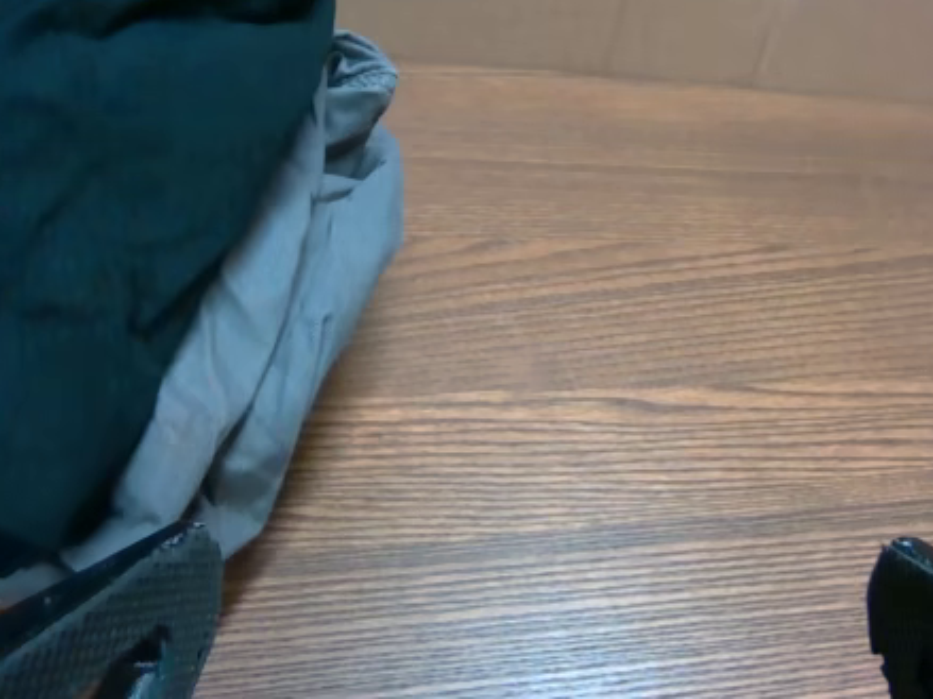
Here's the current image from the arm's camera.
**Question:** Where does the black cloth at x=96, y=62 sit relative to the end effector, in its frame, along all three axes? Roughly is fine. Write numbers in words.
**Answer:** one hundred ten millimetres left, fifty-five millimetres up, one hundred six millimetres forward

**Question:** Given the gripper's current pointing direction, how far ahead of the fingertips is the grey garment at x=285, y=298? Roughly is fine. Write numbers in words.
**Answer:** one hundred twenty millimetres

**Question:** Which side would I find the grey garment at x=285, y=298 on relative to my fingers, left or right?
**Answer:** left

